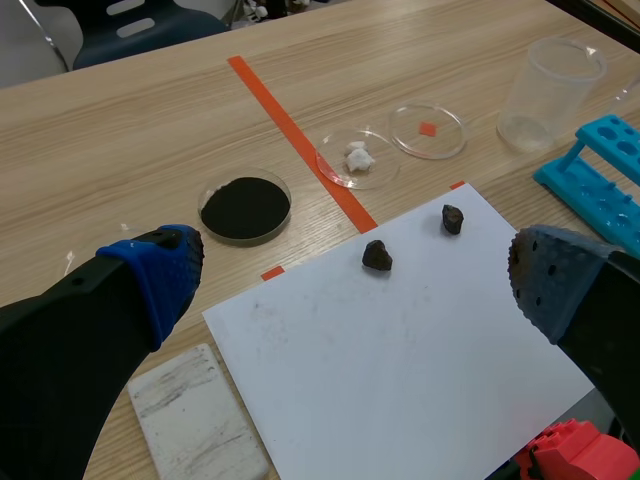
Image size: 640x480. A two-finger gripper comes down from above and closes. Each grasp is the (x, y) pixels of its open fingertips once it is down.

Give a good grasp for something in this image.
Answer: [[371, 277], [384, 240]]

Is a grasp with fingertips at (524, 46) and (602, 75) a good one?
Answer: No

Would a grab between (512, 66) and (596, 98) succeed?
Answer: Yes

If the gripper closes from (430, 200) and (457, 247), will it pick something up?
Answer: Yes

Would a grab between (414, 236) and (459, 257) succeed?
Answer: No

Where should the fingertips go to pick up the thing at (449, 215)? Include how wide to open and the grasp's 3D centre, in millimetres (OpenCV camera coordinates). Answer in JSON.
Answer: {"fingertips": [[427, 212], [471, 233]], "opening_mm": 45, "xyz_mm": [122, -24, 380]}

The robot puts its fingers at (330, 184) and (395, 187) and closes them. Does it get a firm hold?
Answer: No

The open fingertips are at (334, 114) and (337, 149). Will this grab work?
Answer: No

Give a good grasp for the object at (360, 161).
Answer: [[353, 177], [362, 139]]

